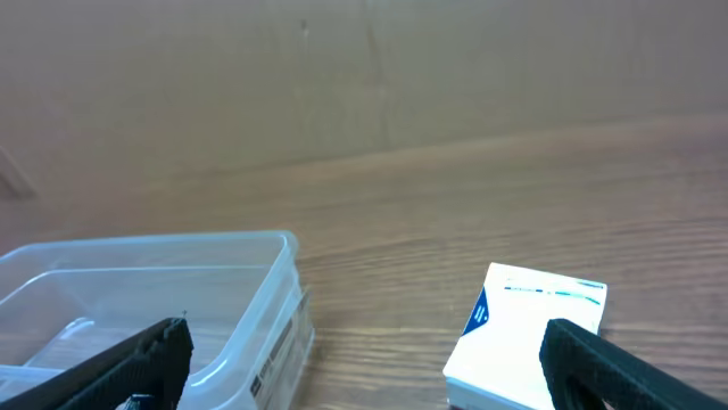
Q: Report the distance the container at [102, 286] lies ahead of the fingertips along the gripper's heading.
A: 24.0 centimeters
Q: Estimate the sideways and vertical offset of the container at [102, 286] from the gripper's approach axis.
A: 27.3 centimeters left and 16.8 centimeters down
